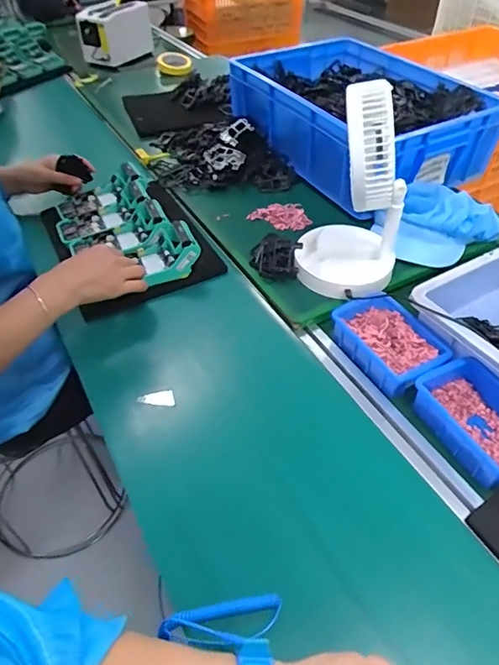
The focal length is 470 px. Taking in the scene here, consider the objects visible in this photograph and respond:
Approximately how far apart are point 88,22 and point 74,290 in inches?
40.81

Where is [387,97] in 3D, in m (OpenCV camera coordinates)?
(0.165, -0.280, 0.565)

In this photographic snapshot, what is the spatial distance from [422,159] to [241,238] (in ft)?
1.13

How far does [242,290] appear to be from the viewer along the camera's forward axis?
793mm

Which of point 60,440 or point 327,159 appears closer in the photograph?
point 327,159

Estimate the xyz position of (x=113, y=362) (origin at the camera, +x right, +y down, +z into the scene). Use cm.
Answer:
(-21.3, 4.7, 74.3)

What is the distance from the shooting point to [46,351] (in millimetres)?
700

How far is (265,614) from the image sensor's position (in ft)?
1.43

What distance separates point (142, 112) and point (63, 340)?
0.71m

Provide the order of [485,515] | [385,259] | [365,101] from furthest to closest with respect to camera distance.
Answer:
1. [385,259]
2. [365,101]
3. [485,515]

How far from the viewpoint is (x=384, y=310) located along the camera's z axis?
0.68m

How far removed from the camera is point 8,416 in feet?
2.30

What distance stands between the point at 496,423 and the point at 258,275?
1.308ft

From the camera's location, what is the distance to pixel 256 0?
7.907 ft

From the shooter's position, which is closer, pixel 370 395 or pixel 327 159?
pixel 370 395

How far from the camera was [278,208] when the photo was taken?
875 mm

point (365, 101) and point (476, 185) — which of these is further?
point (476, 185)

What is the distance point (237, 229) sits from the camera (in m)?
0.88

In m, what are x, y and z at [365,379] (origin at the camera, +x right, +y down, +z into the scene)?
(0.164, 0.066, 0.672)

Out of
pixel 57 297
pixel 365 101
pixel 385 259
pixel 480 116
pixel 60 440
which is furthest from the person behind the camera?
pixel 60 440

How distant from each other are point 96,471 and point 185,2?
85.12 inches

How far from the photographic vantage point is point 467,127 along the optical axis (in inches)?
32.82
